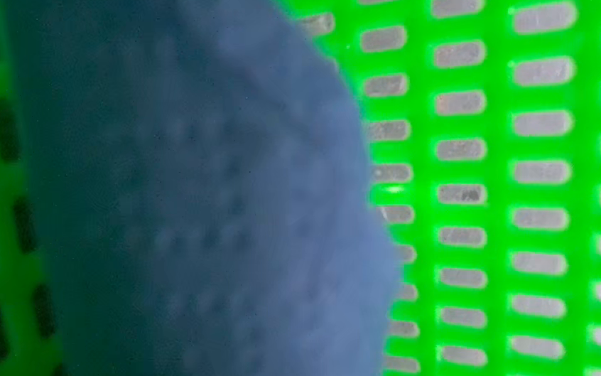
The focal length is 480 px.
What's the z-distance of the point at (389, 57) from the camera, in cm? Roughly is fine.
12 cm
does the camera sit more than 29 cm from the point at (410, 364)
Nope
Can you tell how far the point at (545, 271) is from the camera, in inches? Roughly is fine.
5 in
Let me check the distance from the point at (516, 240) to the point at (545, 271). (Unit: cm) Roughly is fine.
1 cm
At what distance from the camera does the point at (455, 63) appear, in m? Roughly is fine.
0.12 m
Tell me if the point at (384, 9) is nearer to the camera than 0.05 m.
Nope
